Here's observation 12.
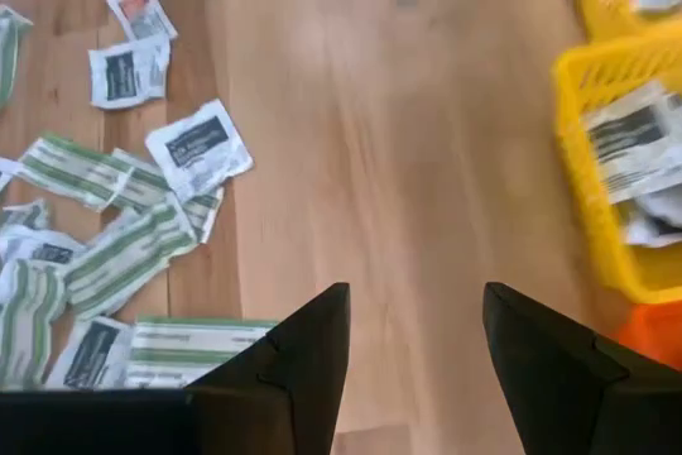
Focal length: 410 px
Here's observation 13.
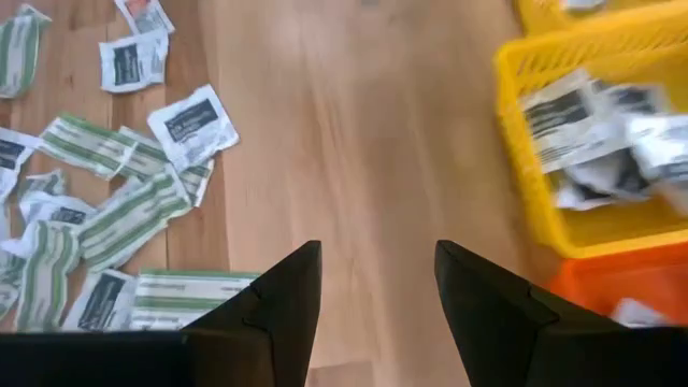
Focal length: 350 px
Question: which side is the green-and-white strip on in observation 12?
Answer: left

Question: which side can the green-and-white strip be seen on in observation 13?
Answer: left

